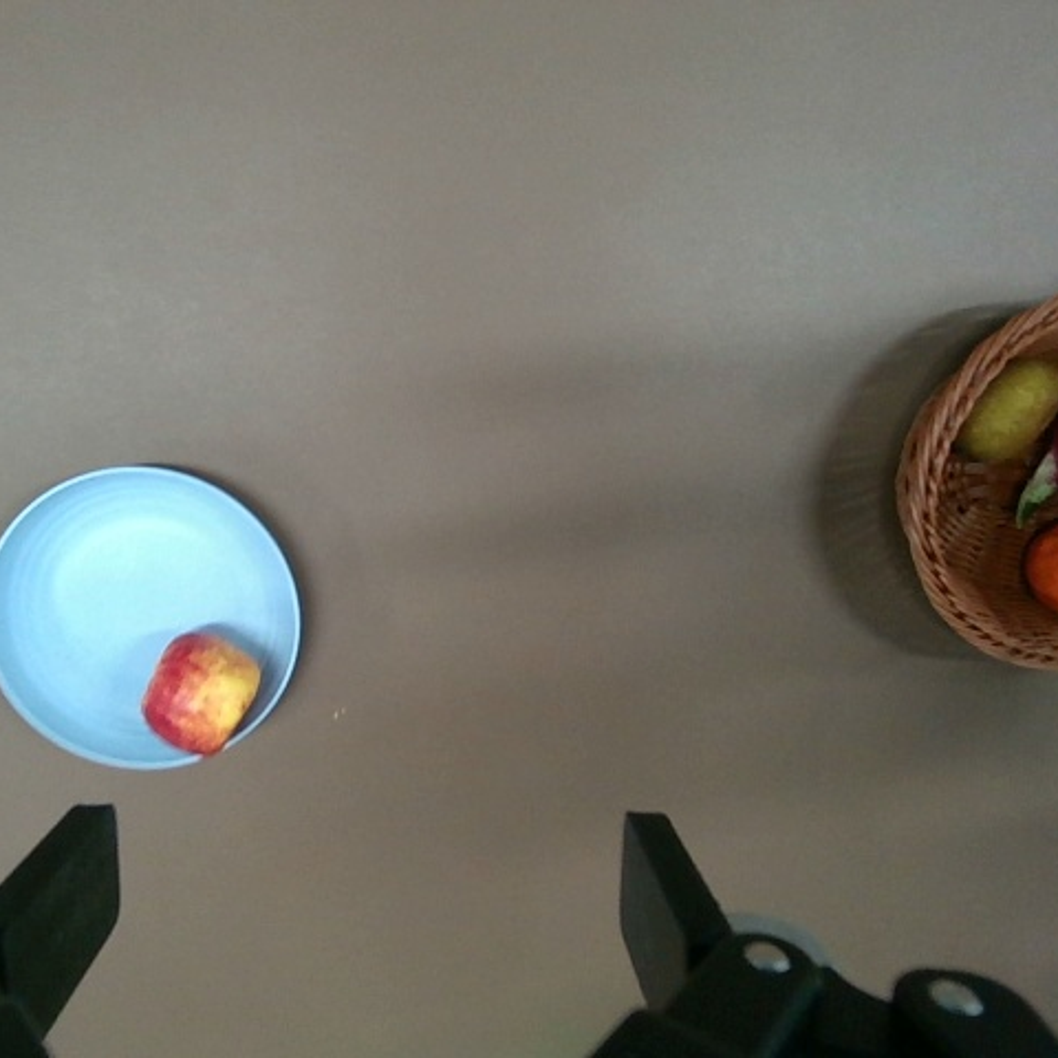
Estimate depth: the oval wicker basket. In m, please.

I'd say 0.577 m.

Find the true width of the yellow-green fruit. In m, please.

Maybe 0.043 m.

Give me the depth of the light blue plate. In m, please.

I'd estimate 0.550 m.

